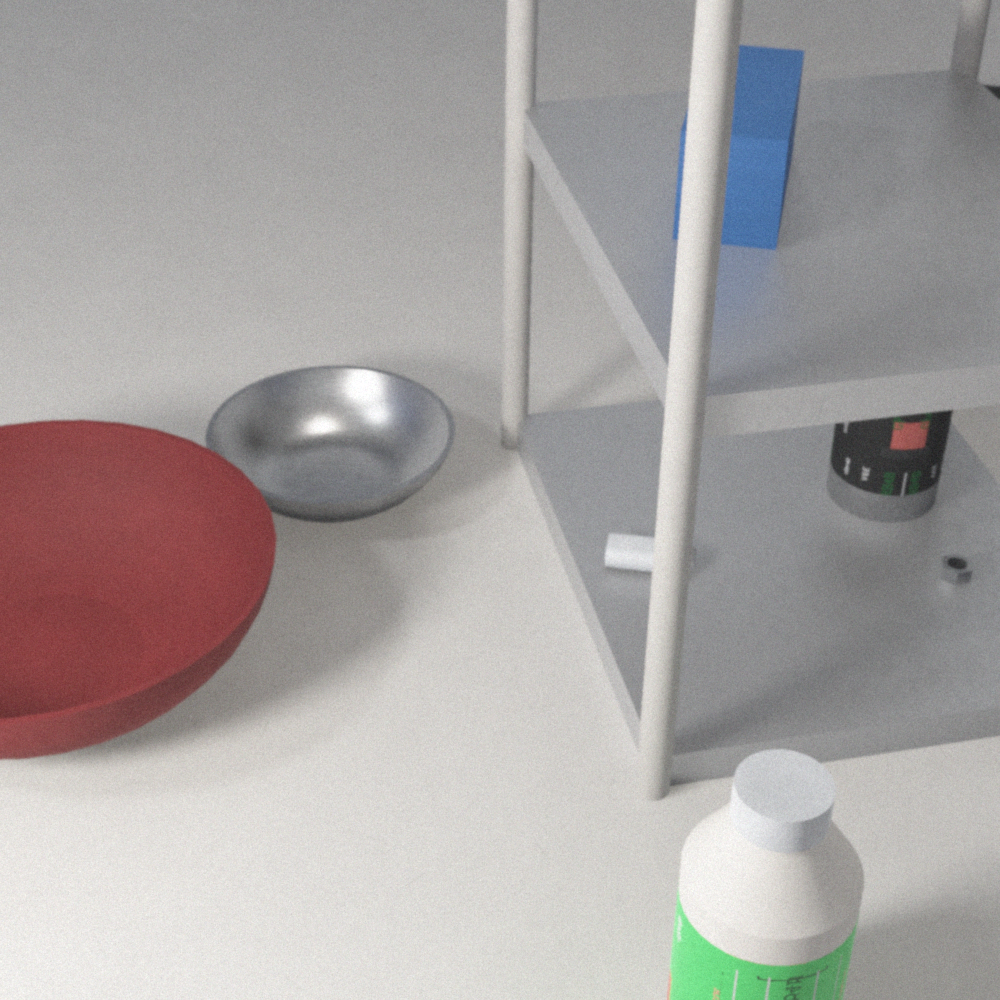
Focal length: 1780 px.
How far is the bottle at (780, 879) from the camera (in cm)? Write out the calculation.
Actual span ≈ 5.5 cm
Edges: (680, 869), (863, 888)
Span in pixels = √((863 - 680)² + (888 - 869)²) = 184 px
Distance from the camera = focal length · actual span / span in pixels = 1780 · 5.5 / 184 = 53.2 cm
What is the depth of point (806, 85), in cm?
79.4
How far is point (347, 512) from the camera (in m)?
0.79
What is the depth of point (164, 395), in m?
0.91
